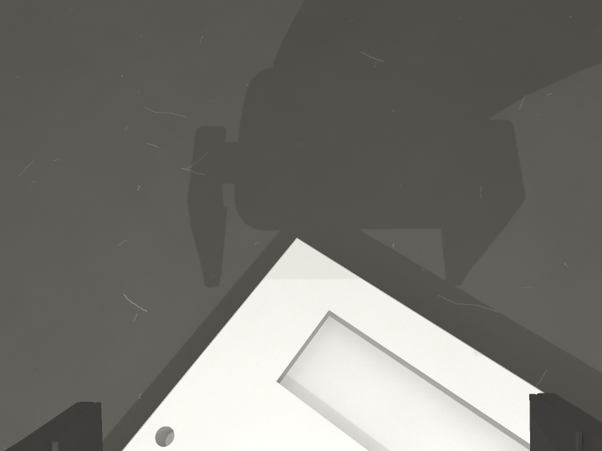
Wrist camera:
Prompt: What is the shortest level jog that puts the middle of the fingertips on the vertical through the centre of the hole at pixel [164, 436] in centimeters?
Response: 4.9 cm

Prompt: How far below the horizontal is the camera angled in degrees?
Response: 60 deg

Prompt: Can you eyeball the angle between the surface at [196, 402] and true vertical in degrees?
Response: 90 deg

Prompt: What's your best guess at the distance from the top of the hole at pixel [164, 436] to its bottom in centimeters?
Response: 1.1 cm

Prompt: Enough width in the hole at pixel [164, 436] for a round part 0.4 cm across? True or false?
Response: True

